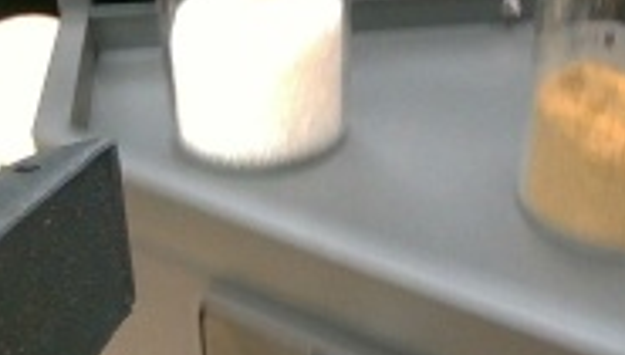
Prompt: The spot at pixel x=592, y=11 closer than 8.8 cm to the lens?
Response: No

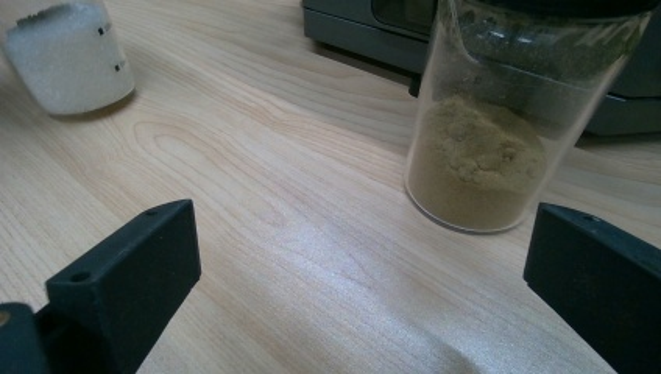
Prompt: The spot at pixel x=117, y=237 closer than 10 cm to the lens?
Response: Yes

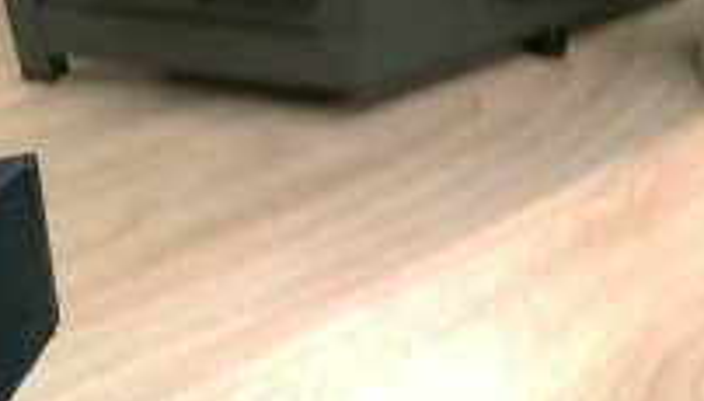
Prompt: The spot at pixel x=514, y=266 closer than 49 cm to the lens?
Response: Yes

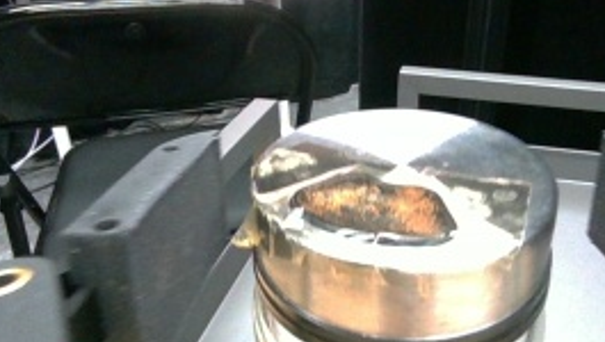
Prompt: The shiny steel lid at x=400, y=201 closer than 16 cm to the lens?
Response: Yes

